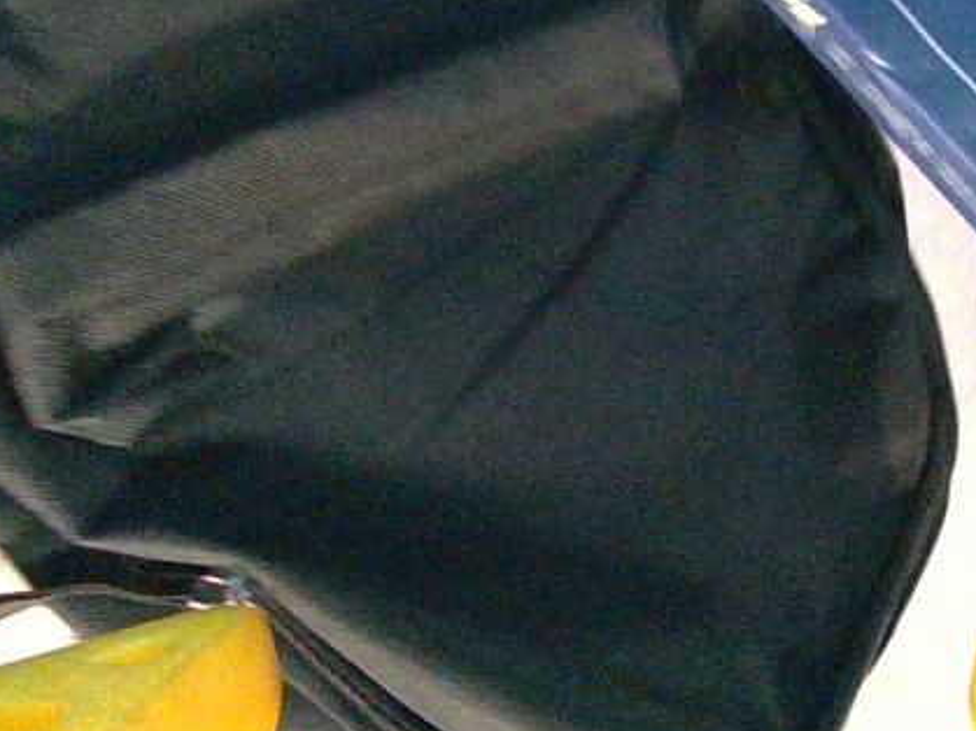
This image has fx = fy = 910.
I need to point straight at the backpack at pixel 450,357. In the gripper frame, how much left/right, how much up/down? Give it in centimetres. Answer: It's 4.7 centimetres left and 4.5 centimetres down in the gripper's frame.
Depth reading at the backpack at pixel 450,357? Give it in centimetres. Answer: Its depth is about 24.5 centimetres.
